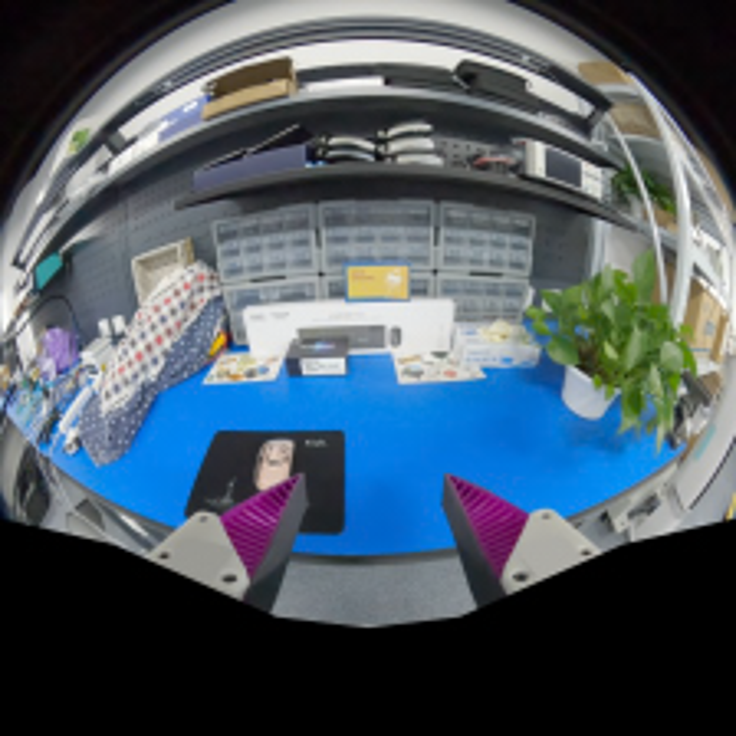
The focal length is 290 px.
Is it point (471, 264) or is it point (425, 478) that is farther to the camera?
point (471, 264)

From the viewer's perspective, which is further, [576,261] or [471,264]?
[576,261]

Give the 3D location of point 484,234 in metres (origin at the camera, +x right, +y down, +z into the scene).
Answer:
(0.298, -0.339, 0.641)

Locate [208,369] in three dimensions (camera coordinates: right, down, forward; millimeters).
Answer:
(-446, 7, 714)

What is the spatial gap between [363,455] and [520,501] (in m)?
0.272

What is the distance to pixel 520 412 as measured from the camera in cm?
53.3

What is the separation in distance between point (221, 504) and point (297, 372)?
363 millimetres

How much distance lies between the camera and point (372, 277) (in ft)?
2.106

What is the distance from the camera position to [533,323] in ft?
1.677

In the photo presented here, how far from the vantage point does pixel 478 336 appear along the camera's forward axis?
2.209 feet

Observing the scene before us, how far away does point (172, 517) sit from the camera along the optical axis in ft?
1.092

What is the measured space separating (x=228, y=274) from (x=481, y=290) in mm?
695

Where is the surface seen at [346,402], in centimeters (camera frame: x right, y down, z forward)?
(-4.5, 7.3, 58.8)

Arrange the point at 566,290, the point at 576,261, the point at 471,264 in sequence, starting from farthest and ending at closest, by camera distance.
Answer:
the point at 576,261
the point at 471,264
the point at 566,290

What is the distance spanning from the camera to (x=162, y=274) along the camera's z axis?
802 mm

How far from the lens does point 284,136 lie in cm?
45.7

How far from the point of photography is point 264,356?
2.460ft

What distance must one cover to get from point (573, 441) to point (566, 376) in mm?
163

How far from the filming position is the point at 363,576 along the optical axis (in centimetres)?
92.9

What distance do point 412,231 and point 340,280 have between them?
0.726ft

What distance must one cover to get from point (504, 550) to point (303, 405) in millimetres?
539

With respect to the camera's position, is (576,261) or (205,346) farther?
(576,261)

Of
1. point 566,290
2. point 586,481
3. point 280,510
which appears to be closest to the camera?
point 280,510
